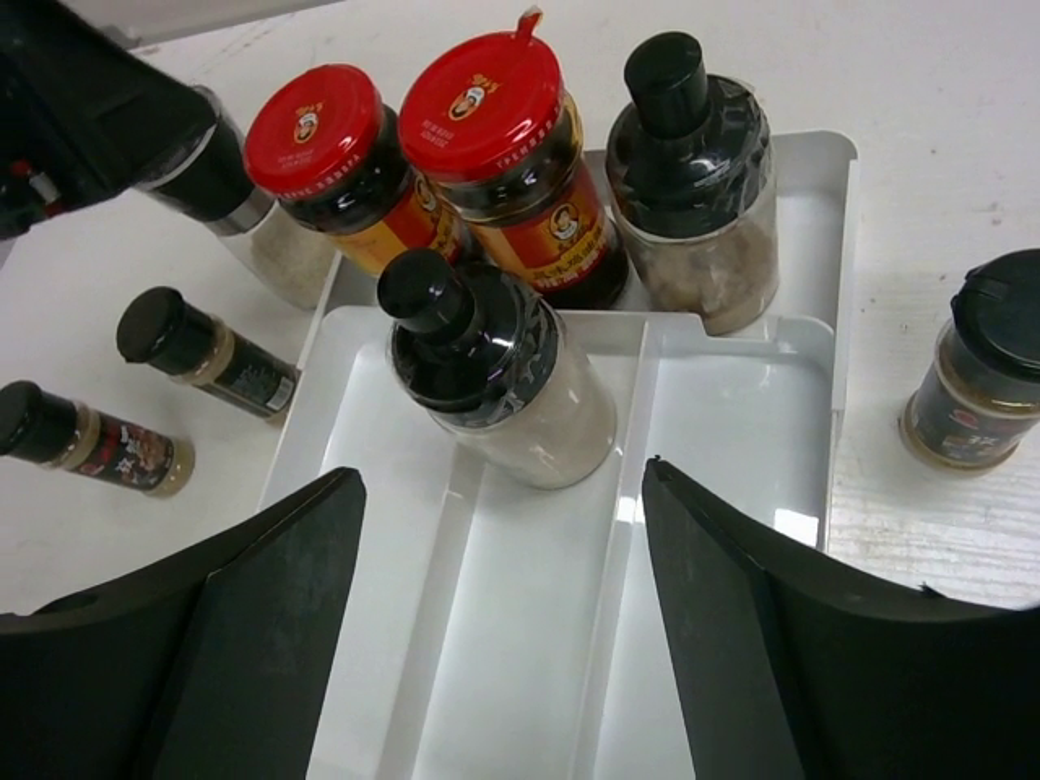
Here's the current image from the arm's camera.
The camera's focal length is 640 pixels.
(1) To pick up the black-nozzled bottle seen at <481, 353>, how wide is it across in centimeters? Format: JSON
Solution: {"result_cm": 5.6}
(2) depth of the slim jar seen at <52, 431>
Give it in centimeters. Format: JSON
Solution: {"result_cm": 32.7}
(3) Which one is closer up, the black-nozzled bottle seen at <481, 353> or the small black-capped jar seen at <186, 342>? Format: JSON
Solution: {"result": "black-nozzled bottle"}
